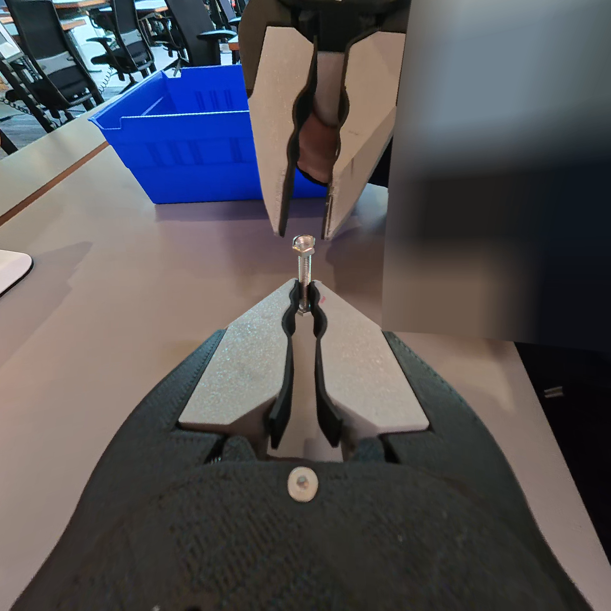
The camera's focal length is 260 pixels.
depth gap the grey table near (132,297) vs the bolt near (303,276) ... 12.1cm
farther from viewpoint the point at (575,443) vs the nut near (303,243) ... the point at (575,443)
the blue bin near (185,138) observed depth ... 27.6cm
